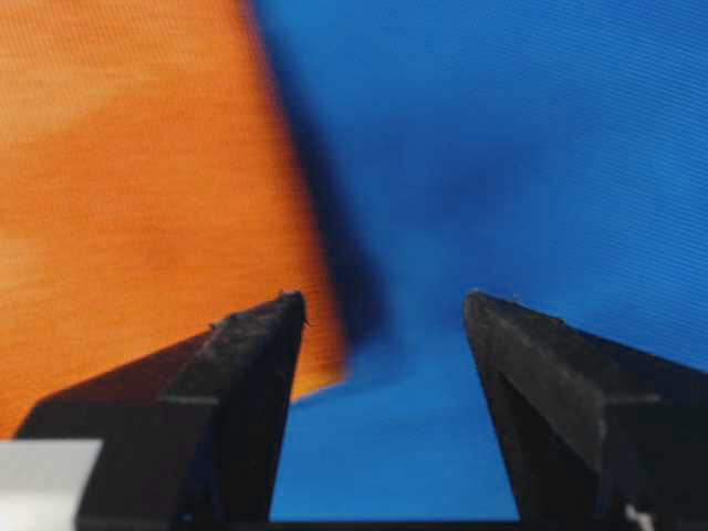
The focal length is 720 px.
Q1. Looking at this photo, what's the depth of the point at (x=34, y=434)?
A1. 7.8 cm.

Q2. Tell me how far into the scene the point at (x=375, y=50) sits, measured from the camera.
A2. 21.7 cm.

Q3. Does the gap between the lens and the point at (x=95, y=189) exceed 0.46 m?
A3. No.

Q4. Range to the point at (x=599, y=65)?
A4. 21.2 cm.

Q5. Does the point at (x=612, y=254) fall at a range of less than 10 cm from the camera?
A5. No.

